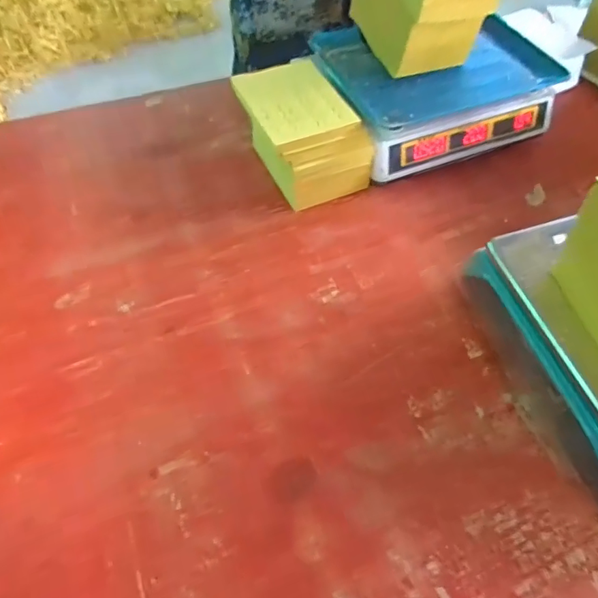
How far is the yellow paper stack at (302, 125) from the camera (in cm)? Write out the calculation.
Edges: (285, 64), (334, 199)
Actual span ≈ 20.3 cm
Apparent span = √((334 - 285)² + (199 - 64)²) = 144 px
Focal length ≈ 460 px
Distance from the camera = focal length × actual span / apparent span = 460 × 20.3 / 144 = 64.8 cm
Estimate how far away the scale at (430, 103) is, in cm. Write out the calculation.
Edges: (309, 41), (569, 76)
Actual span ≈ 41.9 cm
Apparent span = √((569 - 309)² + (76 - 41)²) = 262 px
Distance from the camera = focal length × actual span / apparent span = 460 × 41.9 / 262 = 73.6 cm
